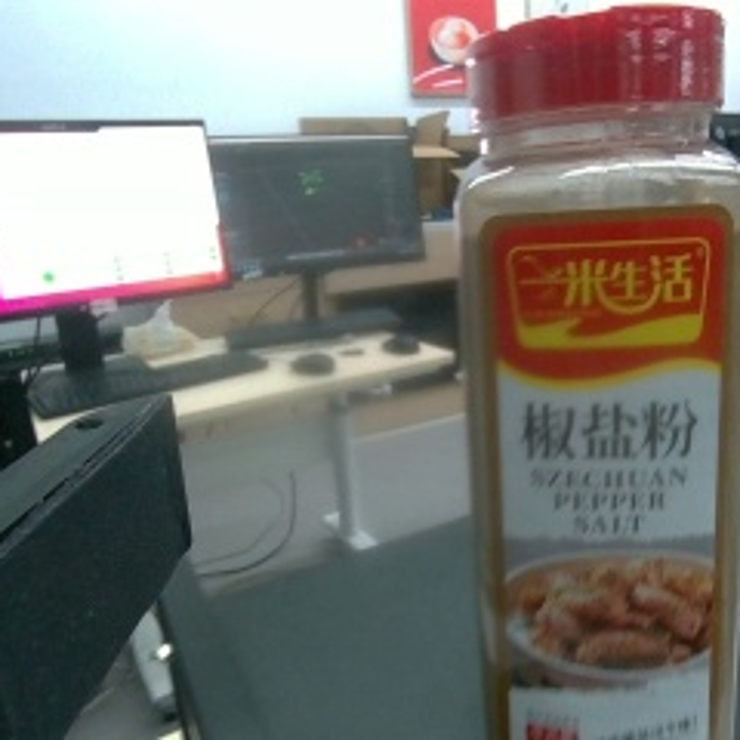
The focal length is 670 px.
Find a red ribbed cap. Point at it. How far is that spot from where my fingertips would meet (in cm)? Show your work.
Where the fingertips would meet: pixel (498, 415), depth ≈ 11.4 cm
Red ribbed cap: pixel (633, 53), depth ≈ 14.4 cm
Ahead = object depth - fingertip depth = 14.4 - 11.4 = 3.0 cm
Right of the fingertips ≈ 3.2 cm
Down from the fingertips ≈ -7.6 cm
Distance = √(ahead² + right² + down²) = √(3.0² + 3.2² + (-7.6)²) = 8.8 cm
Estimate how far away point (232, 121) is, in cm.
283.3
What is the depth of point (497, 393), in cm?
16.3
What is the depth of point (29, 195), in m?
1.24
